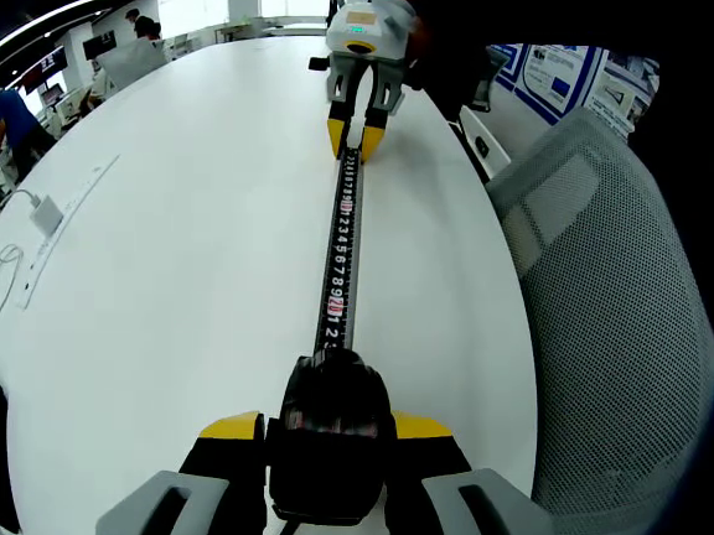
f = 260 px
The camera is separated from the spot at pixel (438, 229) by 253 millimeters.
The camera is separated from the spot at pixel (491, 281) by 228 millimeters.
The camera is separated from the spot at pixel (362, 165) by 289 millimeters.
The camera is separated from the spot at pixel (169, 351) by 152 millimeters.
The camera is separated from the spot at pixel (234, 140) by 305 millimeters.
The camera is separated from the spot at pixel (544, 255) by 242 millimeters.
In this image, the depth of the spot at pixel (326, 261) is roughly 210 millimeters.
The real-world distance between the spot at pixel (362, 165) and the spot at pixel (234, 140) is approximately 183 millimeters.
